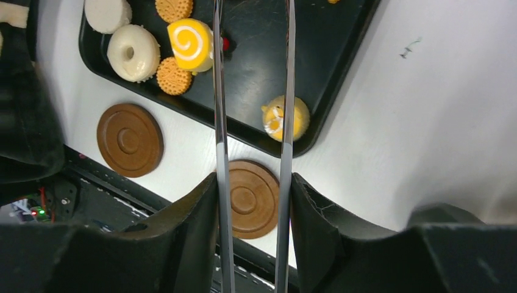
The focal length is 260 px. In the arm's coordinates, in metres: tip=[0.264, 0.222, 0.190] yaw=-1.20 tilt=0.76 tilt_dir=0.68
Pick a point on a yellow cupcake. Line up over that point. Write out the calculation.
Yellow cupcake: pixel (272, 110)
Where the gripper would land: (295, 138)
Offset right in the picture ≈ -0.024 m
Offset up in the picture ≈ 0.033 m
Picture right, in the arm's axes = (cos(yaw), sin(yaw)) = (cos(-1.20), sin(-1.20)) = (0.362, -0.932)
Picture up, in the arm's axes = (-sin(yaw), cos(yaw)) = (0.932, 0.362)
Move = offset right × picture right + offset up × picture up = -0.024 × (0.362, -0.932) + 0.033 × (0.932, 0.362) = (0.022, 0.034) m
New position = tip + move = (0.264, 0.222) + (0.022, 0.034) = (0.286, 0.256) m
Length of the move = √(0.022² + 0.034²) = 0.040 m
Lined up already (within 0.02 m)? 0.040 ≥ 0.02, so no
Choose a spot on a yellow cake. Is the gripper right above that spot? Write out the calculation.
Yellow cake: pixel (189, 32)
Where the gripper would land: (295, 138)
Offset right in the picture ≈ -0.119 m
Offset up in the picture ≈ 0.119 m
Picture right, in the arm's axes = (cos(yaw), sin(yaw)) = (cos(-1.20), sin(-1.20)) = (0.362, -0.932)
Picture up, in the arm's axes = (-sin(yaw), cos(yaw)) = (0.932, 0.362)
Move = offset right × picture right + offset up × picture up = -0.119 × (0.362, -0.932) + 0.119 × (0.932, 0.362) = (0.068, 0.154) m
New position = tip + move = (0.264, 0.222) + (0.068, 0.154) = (0.332, 0.376) m
Length of the move = √(0.068² + 0.154²) = 0.168 m
Lined up (within 0.02 m)? 0.168 ≥ 0.02, so no
